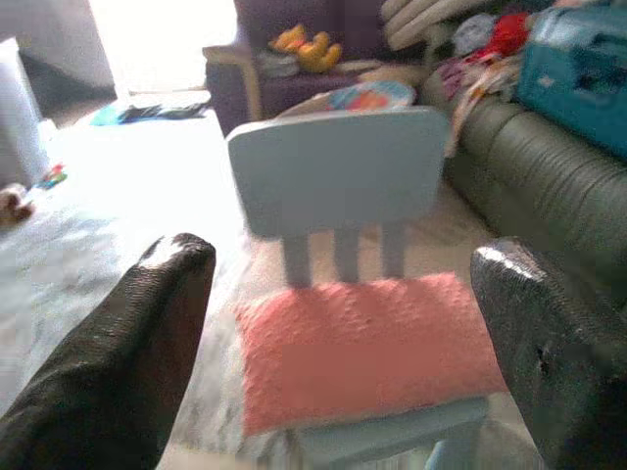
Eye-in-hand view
Q1. If you stretched a string from the spot at (265, 167) straight to the spot at (350, 424), how long would it be?
A1. 14.9 inches

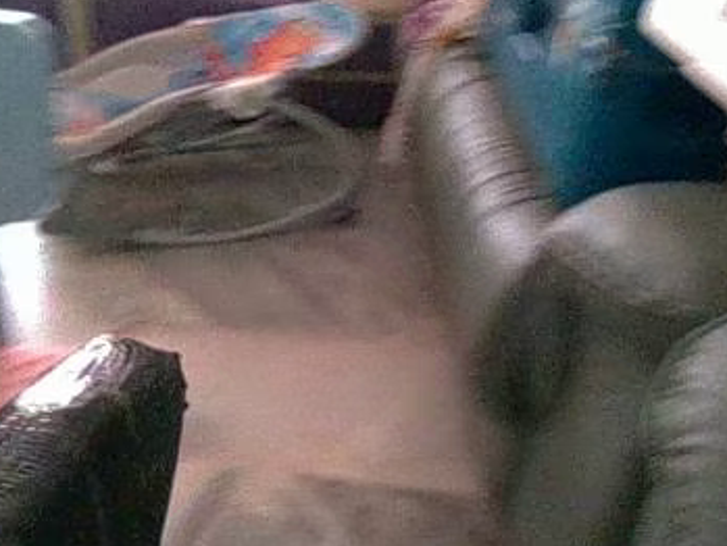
Q2. If you stretched a string from the spot at (696, 530) straight to the spot at (482, 130), how long would it be?
A2. 29.4 inches

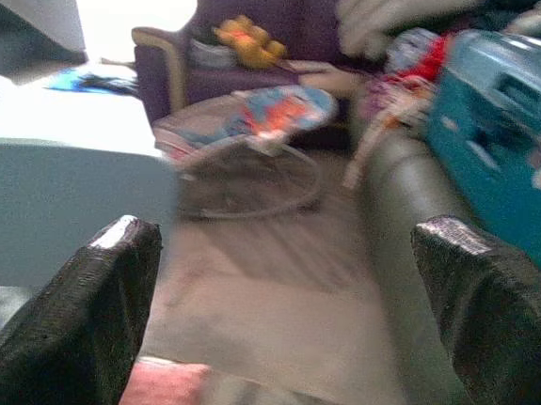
Q3. If you stretched a string from the spot at (222, 306) straight to the spot at (534, 166), how long would it be?
A3. 29.4 inches

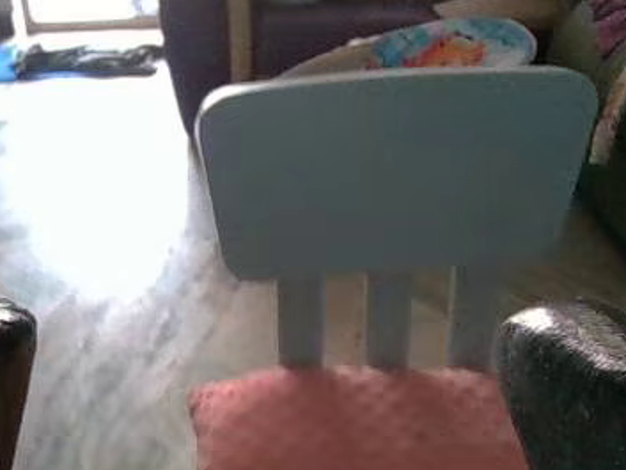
Q4. If you stretched a string from the spot at (366, 458) straight to the spot at (307, 431), how long would it be?
A4. 2.2 inches

